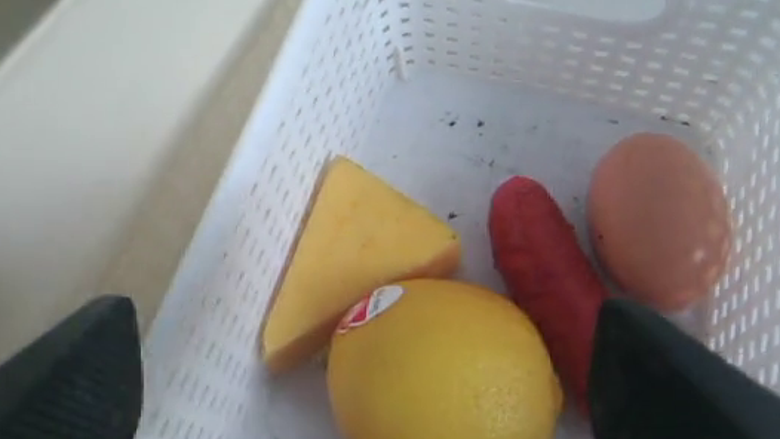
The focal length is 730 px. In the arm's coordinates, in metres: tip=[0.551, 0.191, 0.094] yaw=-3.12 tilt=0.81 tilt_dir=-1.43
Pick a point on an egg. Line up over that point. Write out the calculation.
Egg: pixel (657, 208)
Where the gripper would land: (398, 407)
Error right in the picture ≈ 0.078 m
Error up in the picture ≈ 0.058 m
Picture right, in the arm's axes = (cos(yaw), sin(yaw)) = (cos(-3.12), sin(-3.12)) = (-1.000, -0.022)
Picture up, in the arm's axes = (-sin(yaw), cos(yaw)) = (0.022, -1.000)
Move = error right × picture right + error up × picture up = 0.078 × (-1.000, -0.022) + 0.058 × (0.022, -1.000) = (-0.077, -0.060) m
Goal = tip + move = (0.551, 0.191) + (-0.077, -0.060) = (0.474, 0.131) m
Length of the move = √((-0.077)² + (-0.060)²) = 0.098 m
Lined up already (within 0.02 m)? 0.098 ≥ 0.02, so no
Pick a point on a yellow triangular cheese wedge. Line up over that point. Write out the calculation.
Yellow triangular cheese wedge: pixel (368, 238)
Where the gripper would land: (398, 407)
Error right in the picture ≈ -0.010 m
Error up in the picture ≈ 0.051 m
Picture right, in the arm's axes = (cos(yaw), sin(yaw)) = (cos(-3.12), sin(-3.12)) = (-1.000, -0.022)
Picture up, in the arm's axes = (-sin(yaw), cos(yaw)) = (0.022, -1.000)
Move = error right × picture right + error up × picture up = -0.010 × (-1.000, -0.022) + 0.051 × (0.022, -1.000) = (0.011, -0.051) m
Goal = tip + move = (0.551, 0.191) + (0.011, -0.051) = (0.562, 0.140) m
Length of the move = √(0.011² + (-0.051)²) = 0.052 m
Lined up already (within 0.02 m)? 0.052 ≥ 0.02, so no
